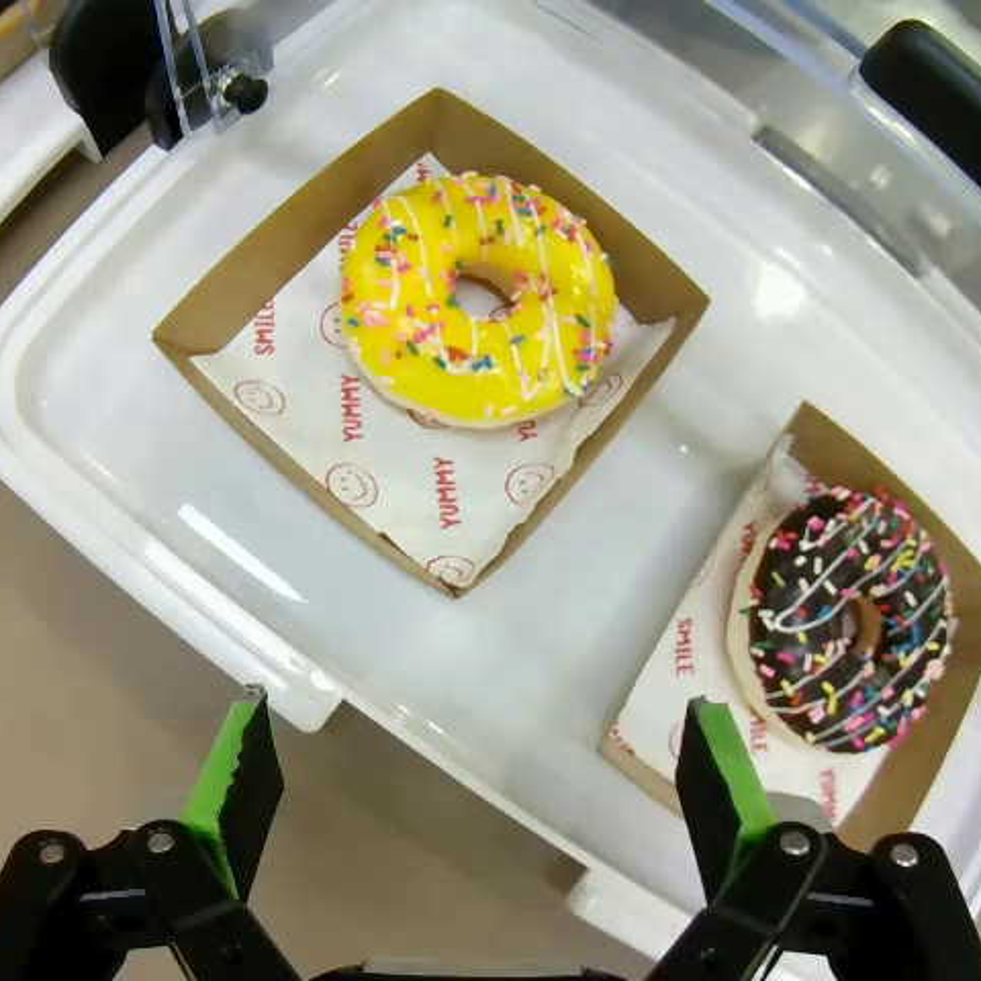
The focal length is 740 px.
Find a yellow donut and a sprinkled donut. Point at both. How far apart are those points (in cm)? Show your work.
Yellow donut: pixel (450, 366), depth ≈ 22.6 cm
Sprinkled donut: pixel (841, 618), depth ≈ 22.3 cm
Gap in the image plane ≈ 15.4 cm
Depth gap = 22.6 − 22.3 = 0.3 cm
Distance = √(gap in the image plane² + depth gap²) = √(15.4² + 0.3²) = 15.4 cm
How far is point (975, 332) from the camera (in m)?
0.28
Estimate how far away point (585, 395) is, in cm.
25.3
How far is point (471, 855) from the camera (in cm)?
24.1
